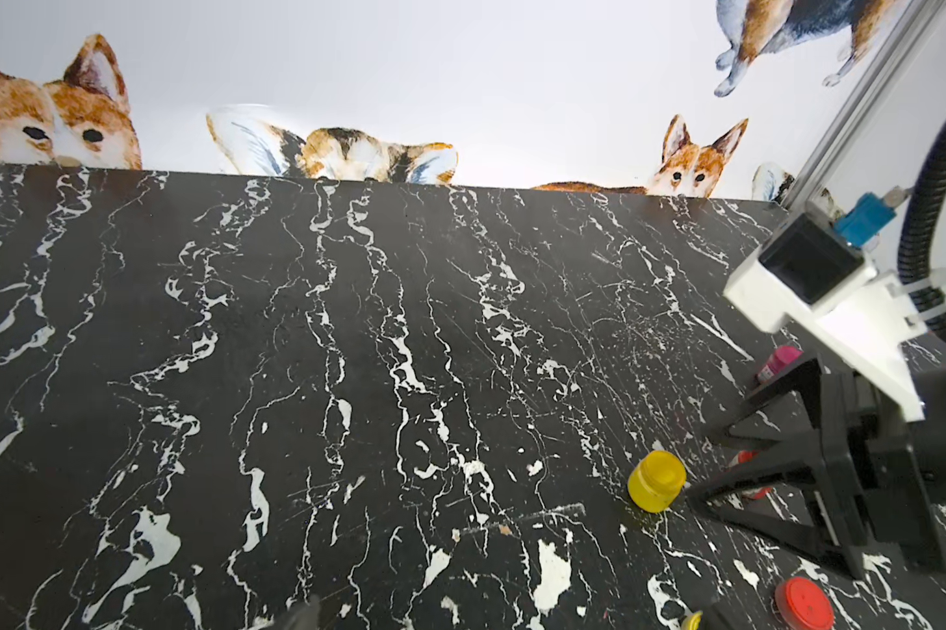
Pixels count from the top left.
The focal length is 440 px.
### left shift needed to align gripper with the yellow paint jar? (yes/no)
no

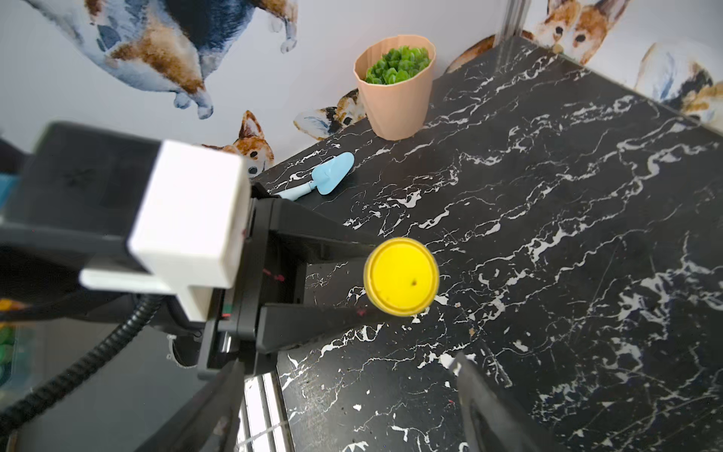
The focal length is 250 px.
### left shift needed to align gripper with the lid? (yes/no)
no

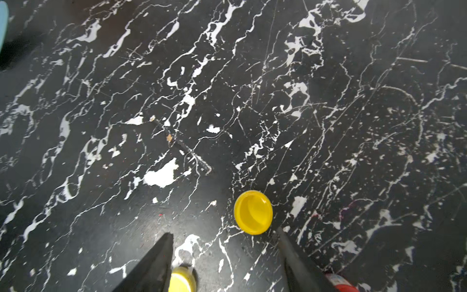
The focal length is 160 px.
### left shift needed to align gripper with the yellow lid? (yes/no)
no

